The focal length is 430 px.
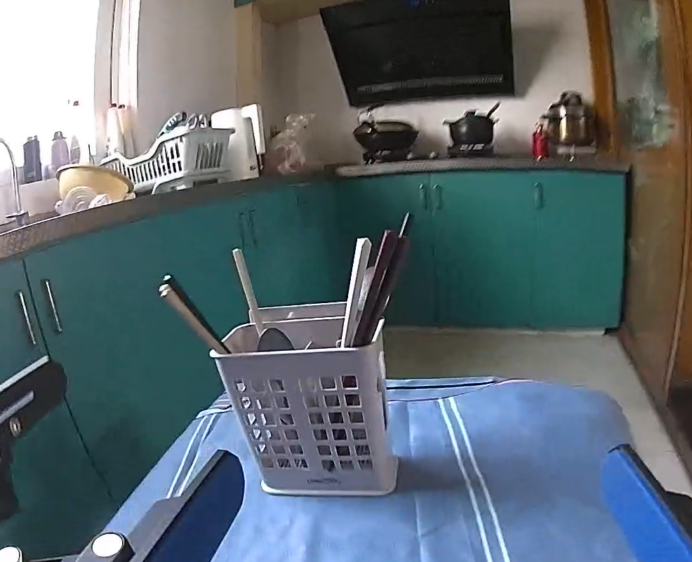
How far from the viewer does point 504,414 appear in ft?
1.484

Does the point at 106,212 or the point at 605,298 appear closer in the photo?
the point at 106,212

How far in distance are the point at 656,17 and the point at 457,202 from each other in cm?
112.3

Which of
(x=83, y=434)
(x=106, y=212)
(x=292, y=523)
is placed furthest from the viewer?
(x=106, y=212)

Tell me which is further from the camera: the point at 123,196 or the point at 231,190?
the point at 231,190

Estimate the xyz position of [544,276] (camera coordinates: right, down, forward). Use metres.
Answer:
(0.846, -0.034, 1.724)

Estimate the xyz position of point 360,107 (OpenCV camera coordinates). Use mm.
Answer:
(49, -951, 2246)

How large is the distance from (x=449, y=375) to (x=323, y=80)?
1.743 metres

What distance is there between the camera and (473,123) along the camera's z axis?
1.849m

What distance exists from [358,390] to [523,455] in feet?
0.635

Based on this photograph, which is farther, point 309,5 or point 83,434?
point 309,5

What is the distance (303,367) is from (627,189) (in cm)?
173.9

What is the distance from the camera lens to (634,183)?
1.464 m

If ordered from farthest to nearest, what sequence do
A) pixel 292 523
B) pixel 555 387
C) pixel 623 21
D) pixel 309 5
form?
pixel 309 5, pixel 623 21, pixel 555 387, pixel 292 523

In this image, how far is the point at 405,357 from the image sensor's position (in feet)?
5.722

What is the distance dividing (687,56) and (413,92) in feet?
4.703

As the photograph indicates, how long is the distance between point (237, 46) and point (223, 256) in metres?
1.448

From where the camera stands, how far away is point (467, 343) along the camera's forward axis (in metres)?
1.807

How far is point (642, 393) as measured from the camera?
1.216m

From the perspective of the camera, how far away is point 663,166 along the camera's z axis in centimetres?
111.8

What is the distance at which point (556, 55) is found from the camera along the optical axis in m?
1.878

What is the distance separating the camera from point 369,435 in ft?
1.162

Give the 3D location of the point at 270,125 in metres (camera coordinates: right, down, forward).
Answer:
(-0.432, -0.843, 2.239)
